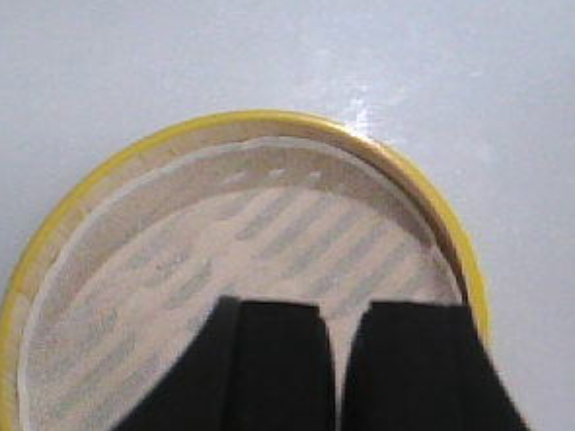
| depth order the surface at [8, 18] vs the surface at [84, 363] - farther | The surface at [8, 18]. |
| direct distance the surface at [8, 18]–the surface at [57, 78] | 5.9 centimetres. |
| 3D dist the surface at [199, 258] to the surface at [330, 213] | 7.1 centimetres. |
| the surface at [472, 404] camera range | 9.5 centimetres. |
